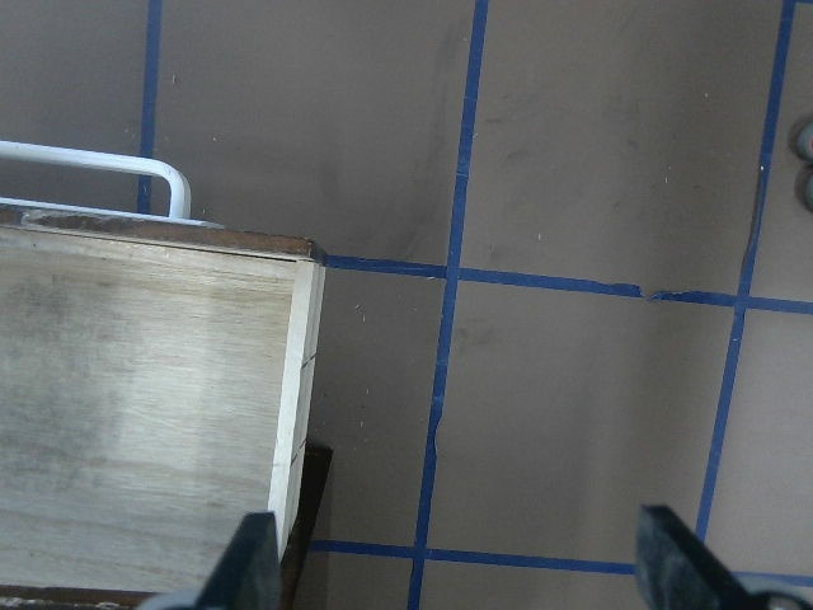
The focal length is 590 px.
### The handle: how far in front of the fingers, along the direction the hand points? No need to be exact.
~6in

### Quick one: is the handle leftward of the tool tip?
yes

